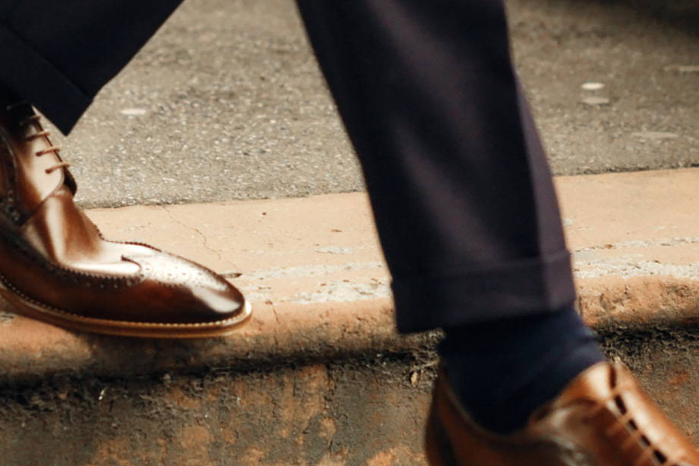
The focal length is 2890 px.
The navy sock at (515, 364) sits 160 centimetres from the camera.
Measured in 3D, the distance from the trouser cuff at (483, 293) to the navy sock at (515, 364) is 7 centimetres.
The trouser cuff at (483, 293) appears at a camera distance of 156 centimetres.
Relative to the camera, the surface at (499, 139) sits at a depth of 158 centimetres.
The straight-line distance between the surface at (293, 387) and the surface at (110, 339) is 14 centimetres.
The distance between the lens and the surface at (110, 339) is 186 centimetres.
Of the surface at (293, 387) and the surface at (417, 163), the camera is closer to the surface at (417, 163).
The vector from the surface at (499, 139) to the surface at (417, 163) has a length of 5 centimetres.
